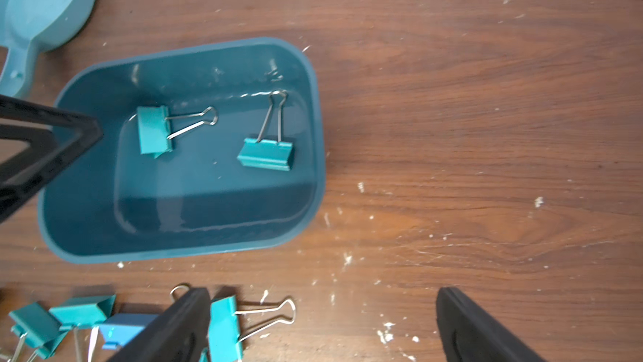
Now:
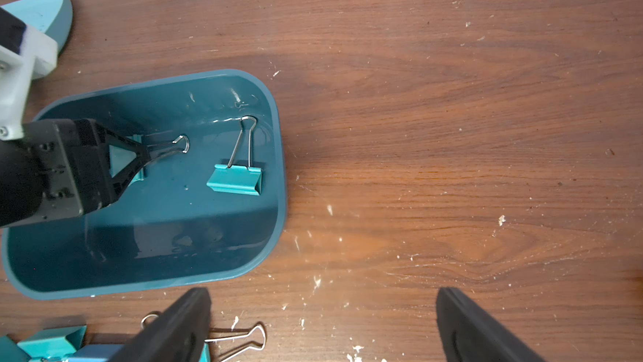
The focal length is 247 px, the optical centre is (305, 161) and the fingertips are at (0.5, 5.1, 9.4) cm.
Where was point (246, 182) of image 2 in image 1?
[277, 157]
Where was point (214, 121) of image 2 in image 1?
[243, 95]
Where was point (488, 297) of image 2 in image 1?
[524, 278]
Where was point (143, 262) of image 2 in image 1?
[174, 233]
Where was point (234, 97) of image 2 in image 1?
[269, 68]
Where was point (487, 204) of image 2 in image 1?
[523, 185]
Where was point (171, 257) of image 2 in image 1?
[201, 230]
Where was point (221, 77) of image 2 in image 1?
[258, 46]
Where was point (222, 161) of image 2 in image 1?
[251, 135]
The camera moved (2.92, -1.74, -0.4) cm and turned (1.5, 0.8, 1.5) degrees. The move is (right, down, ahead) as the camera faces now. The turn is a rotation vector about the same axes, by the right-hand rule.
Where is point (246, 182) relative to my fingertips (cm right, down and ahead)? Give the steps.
Same point in image 1: (277, 157)
Lens distortion: small
Corrected for the turn = (277, 157) rotated by (-1.5, -0.8, -1.5) degrees = (273, 164)
Disparity in x = 273 - 246 = 27 px
Pixels from centre = 273 - 305 = -32 px
Depth = (focal length * move right - pixels from centre * move ahead) / disparity = (247 * 2.92 - (-32) * (-0.4)) / 27 = (721.24 - 12.8) / 27 = 708.44 / 27 = 26.2 cm
Right of the camera ~ -6.3 cm
Down from the camera ~ 2.0 cm
From the fingertips = (right, down, depth) - fingertips = (-6.3, 2.0, 26.2) - (0.5, 5.1, 9.4) = (-6.8, -3.1, 16.8) cm
If I closed now, would that point be between the fingertips? no
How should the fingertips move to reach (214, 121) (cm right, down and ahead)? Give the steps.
Same point in image 1: (243, 95)
Lens distortion: small
Corrected for the turn = (243, 95) rotated by (-1.5, -0.8, -1.5) degrees = (238, 103)
Disparity in x = 238 - 214 = 24 px
Pixels from centre = 238 - 305 = -67 px
Depth = (focal length * move right - pixels from centre * move ahead) / disparity = (247 * 2.92 - (-67) * (-0.4)) / 24 = (721.24 - 26.8) / 24 = 694.44 / 24 = 28.9 cm
Right of the camera ~ -10.8 cm
Down from the camera ~ -4.4 cm
From the fingertips = (right, down, depth) - fingertips = (-10.8, -4.4, 28.9) - (0.5, 5.1, 9.4) = (-11.3, -9.5, 19.5) cm
If I closed now, would that point be between the fingertips? no
